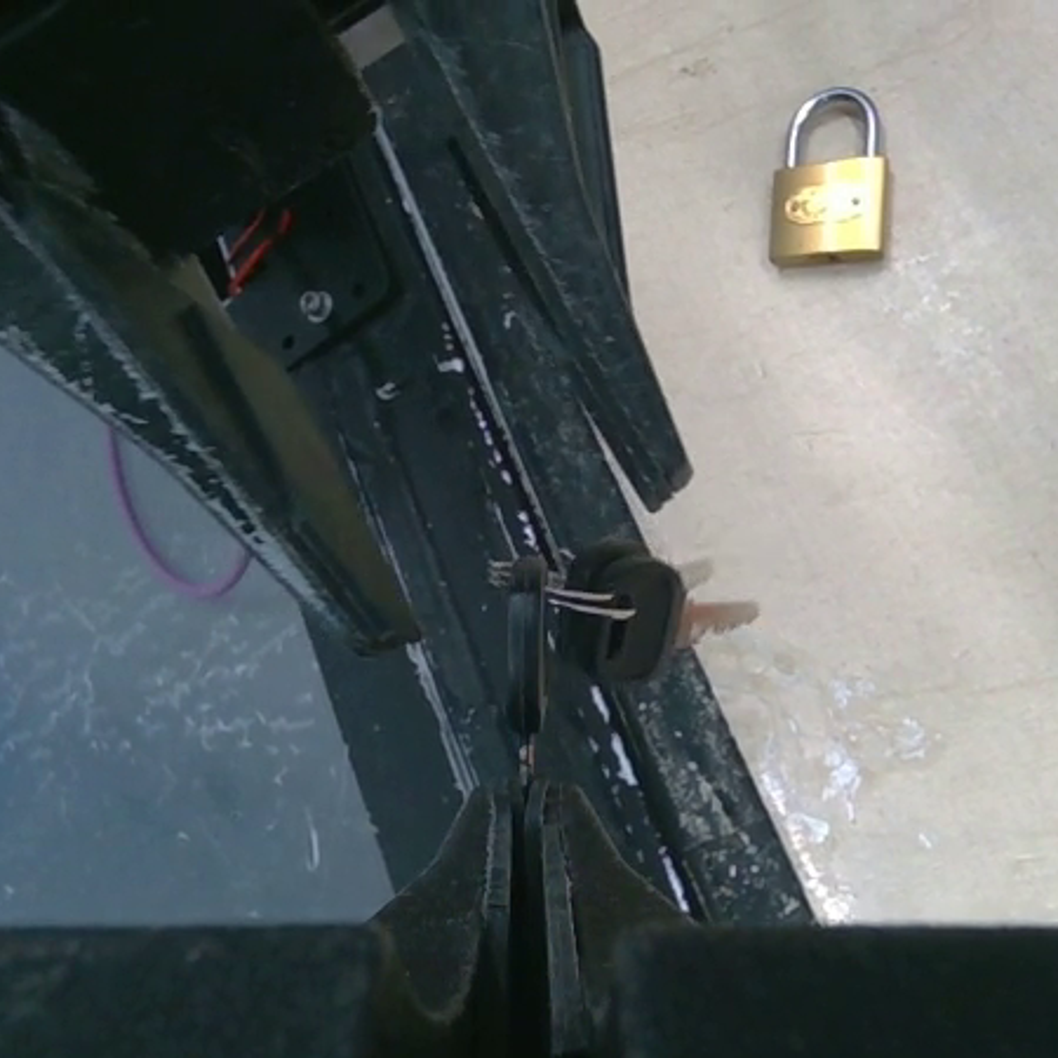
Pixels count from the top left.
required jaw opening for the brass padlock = 1.4 in
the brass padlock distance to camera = 13.0 in
